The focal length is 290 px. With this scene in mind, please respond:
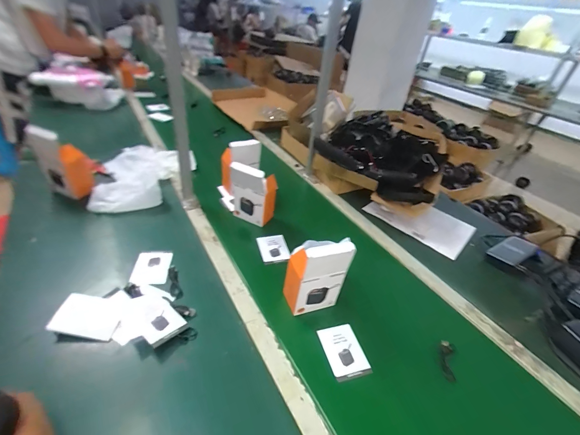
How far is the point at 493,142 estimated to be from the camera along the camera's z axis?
7.068ft

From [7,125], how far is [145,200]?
3.833 feet

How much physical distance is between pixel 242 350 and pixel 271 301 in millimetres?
273

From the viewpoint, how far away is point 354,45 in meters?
2.52

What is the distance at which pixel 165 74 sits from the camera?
192.0 centimetres

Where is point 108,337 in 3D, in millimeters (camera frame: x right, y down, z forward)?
(-311, 207, 490)

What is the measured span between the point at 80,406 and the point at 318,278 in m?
0.41

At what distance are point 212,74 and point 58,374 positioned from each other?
2.07 meters

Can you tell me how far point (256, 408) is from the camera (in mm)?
436

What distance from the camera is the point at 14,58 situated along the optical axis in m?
1.24

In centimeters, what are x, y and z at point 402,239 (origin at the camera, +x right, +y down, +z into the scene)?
(33.2, 6.6, 84.5)

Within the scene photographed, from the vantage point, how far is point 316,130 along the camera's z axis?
3.363 feet

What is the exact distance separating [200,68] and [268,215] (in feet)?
5.82

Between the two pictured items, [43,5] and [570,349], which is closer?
[570,349]

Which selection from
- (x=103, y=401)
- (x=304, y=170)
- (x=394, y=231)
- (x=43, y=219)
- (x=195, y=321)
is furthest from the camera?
(x=304, y=170)

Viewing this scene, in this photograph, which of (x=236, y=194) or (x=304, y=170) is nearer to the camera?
(x=236, y=194)

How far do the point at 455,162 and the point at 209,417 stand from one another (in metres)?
2.21

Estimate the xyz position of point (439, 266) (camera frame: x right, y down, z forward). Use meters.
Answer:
(0.395, 0.130, 0.757)

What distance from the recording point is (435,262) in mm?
770

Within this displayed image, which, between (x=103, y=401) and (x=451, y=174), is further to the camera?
(x=451, y=174)

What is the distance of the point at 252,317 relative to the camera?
0.56m

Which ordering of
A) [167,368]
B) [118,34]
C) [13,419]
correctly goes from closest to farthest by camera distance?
[13,419] → [167,368] → [118,34]

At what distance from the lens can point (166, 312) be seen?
0.53m
